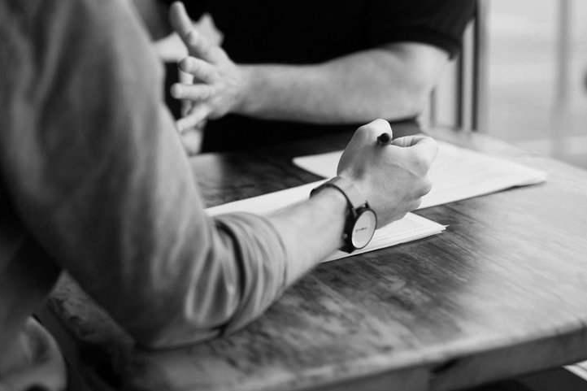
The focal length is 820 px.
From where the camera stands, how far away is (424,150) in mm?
1066

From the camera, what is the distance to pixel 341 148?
1.59m

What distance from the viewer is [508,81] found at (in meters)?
7.05

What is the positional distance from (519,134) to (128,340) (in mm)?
4857

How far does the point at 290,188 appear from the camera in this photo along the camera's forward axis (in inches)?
52.9

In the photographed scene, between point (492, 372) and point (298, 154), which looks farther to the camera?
point (298, 154)

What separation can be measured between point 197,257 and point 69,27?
0.78 feet

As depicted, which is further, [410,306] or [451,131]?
[451,131]

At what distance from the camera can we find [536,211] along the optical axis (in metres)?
1.22

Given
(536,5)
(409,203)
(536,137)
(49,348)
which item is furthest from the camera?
(536,5)

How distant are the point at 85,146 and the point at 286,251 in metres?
0.27

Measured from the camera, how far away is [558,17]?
148 inches

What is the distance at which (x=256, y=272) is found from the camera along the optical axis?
84 cm

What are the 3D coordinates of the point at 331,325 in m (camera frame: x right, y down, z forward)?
(0.04, 0.14, 0.88)

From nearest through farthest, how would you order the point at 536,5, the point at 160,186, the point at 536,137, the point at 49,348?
the point at 160,186
the point at 49,348
the point at 536,137
the point at 536,5

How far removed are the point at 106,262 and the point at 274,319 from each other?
0.23 metres

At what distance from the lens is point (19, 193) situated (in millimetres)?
697

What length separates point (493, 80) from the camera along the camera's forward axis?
23.6ft

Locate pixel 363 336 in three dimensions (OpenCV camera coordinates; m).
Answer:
(0.07, 0.15, 0.85)

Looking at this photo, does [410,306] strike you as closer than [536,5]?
Yes

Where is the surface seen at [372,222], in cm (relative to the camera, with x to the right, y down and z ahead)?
(10, 3, 101)

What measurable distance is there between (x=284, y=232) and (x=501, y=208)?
466mm

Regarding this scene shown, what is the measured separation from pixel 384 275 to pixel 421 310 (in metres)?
0.11
